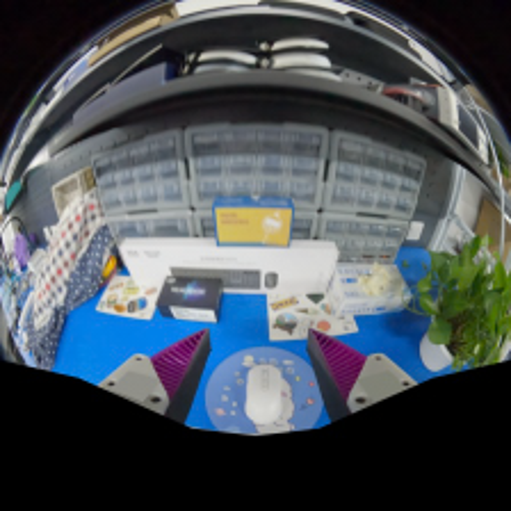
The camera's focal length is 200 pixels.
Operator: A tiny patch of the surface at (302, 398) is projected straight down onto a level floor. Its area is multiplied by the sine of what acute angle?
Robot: 89 degrees
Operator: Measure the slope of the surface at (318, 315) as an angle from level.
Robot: 1 degree
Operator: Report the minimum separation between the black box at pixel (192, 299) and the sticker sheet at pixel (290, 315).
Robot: 106 mm
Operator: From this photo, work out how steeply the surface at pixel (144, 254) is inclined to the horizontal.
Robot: 87 degrees
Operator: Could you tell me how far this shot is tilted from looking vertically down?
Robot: 52 degrees
